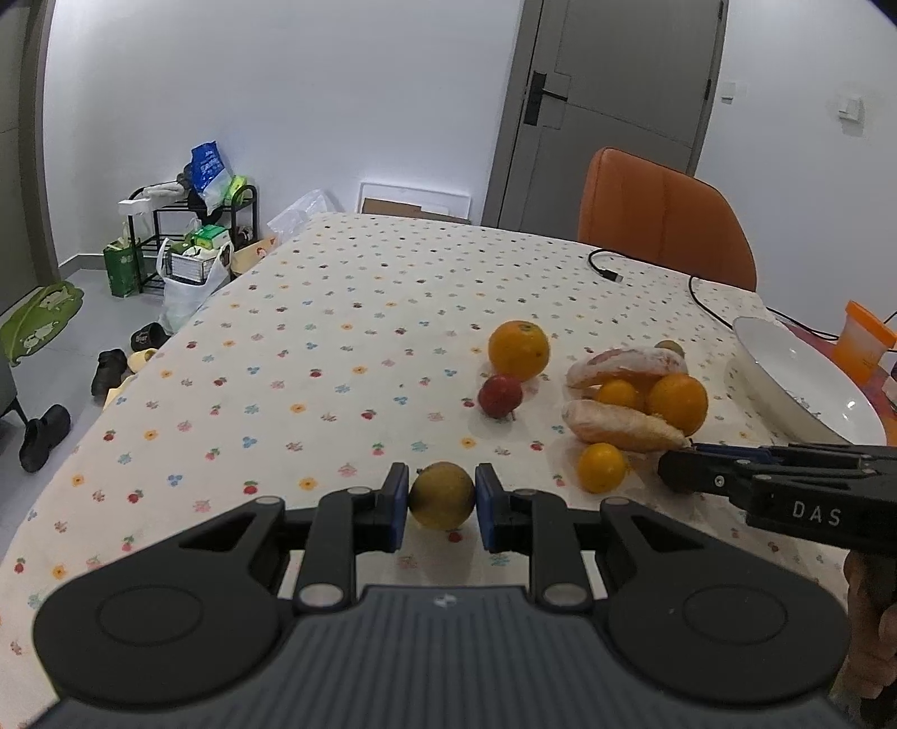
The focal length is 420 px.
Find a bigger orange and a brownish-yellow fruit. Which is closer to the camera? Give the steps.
Bigger orange: at (518, 345), depth ~ 24.3 cm
Brownish-yellow fruit: at (440, 499), depth ~ 13.1 cm
Depths: 13.1 < 24.3
Closer to the camera: brownish-yellow fruit
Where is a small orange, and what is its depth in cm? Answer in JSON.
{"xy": [677, 398], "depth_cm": 21.4}
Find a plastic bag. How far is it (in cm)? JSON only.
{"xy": [291, 221], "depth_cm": 146.4}
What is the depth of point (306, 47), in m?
1.23
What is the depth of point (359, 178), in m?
1.58
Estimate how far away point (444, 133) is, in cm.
147.3
